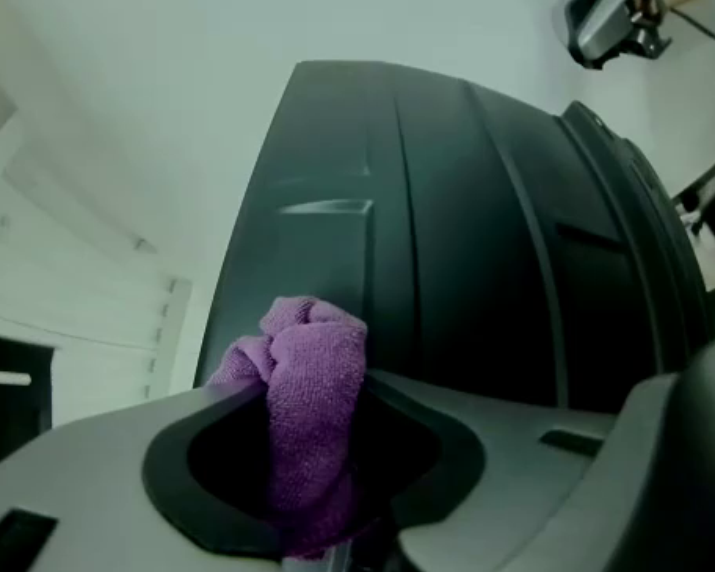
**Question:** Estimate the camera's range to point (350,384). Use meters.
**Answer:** Its depth is about 0.083 m.

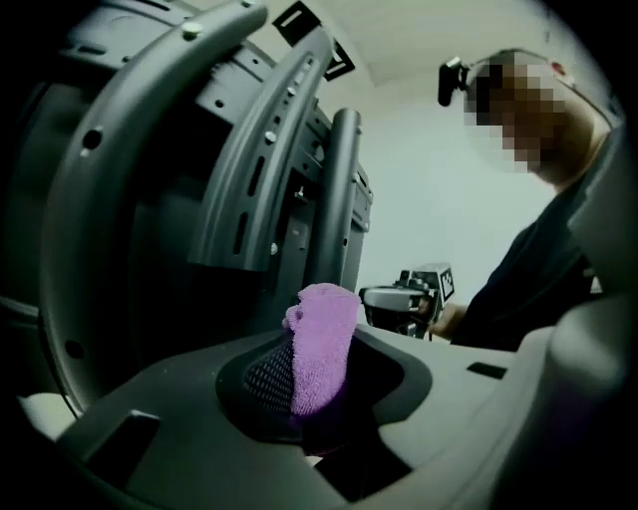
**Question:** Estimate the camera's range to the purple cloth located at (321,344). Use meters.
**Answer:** Its depth is about 0.077 m.

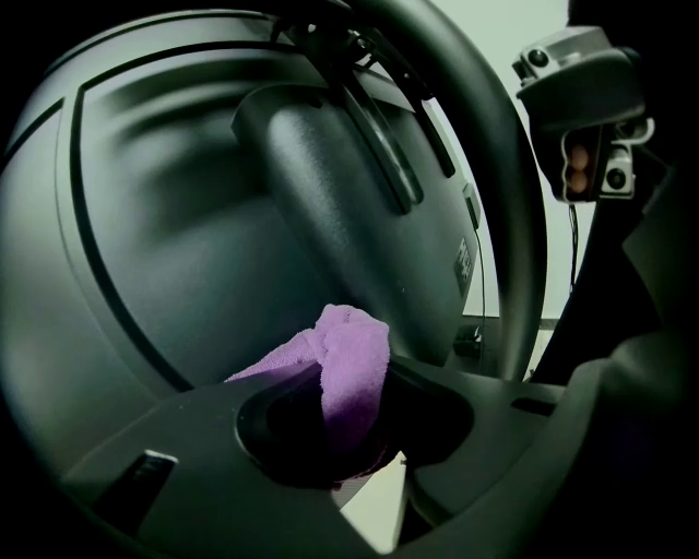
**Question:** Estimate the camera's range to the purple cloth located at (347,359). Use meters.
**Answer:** Its depth is about 0.078 m.

